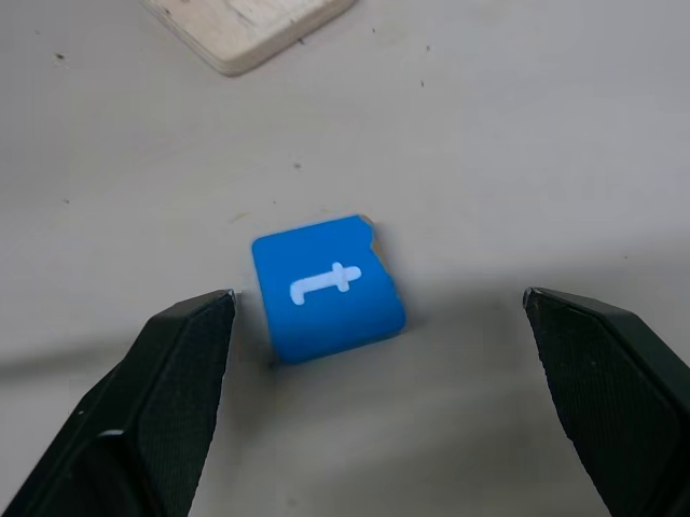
Q: Of the two, the blue tile at x=329, y=288 and the wooden tray at x=249, y=28, which one is farther back?
A: the wooden tray
Q: How far apart are the wooden tray at x=249, y=28 and the blue tile at x=329, y=288 in real space, point to point? No need to be exact.
A: 9 cm
Q: Who's farther from the camera here, point x=54, y=373 or point x=305, y=79?
A: point x=305, y=79
